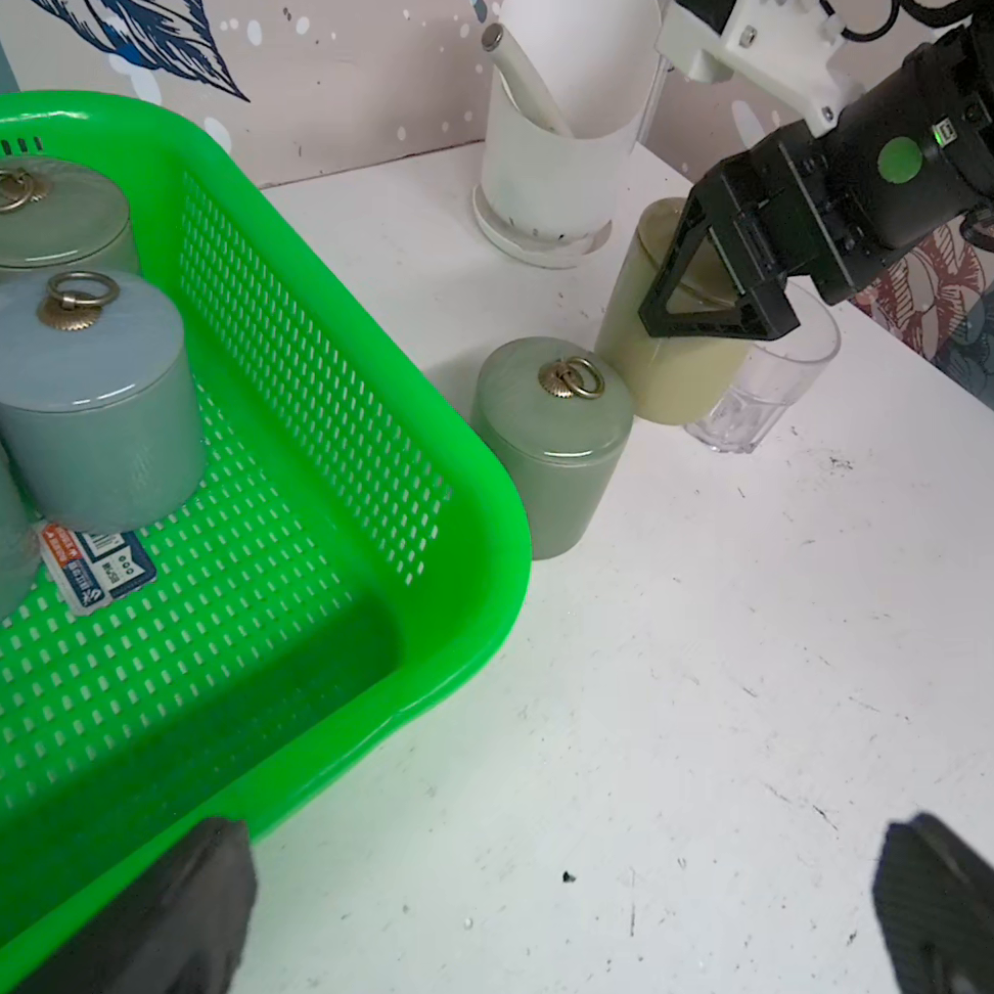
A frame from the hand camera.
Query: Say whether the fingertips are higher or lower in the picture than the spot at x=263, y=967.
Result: Higher
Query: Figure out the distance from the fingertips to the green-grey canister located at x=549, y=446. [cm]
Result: 22.5 centimetres
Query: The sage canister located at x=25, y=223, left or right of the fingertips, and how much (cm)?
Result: 24.3 centimetres to the left
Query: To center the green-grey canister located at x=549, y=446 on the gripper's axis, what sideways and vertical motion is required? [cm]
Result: 0.9 centimetres to the left, 5.2 centimetres down
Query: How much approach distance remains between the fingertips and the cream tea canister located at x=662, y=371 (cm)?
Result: 27.5 centimetres
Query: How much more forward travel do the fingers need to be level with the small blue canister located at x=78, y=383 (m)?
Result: 0.187 metres
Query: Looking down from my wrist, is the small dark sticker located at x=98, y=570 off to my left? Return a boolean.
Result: True
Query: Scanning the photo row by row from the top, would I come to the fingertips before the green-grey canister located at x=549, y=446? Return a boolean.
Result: False
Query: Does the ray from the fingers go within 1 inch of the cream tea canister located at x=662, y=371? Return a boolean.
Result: False
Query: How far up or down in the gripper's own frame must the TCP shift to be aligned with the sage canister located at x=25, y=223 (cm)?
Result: 3.4 centimetres up
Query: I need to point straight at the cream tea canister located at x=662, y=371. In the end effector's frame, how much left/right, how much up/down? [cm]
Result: 4.9 centimetres to the right, 3.9 centimetres down
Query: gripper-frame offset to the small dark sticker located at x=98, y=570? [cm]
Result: 21.3 centimetres to the left, 9.8 centimetres down, 19.4 centimetres forward
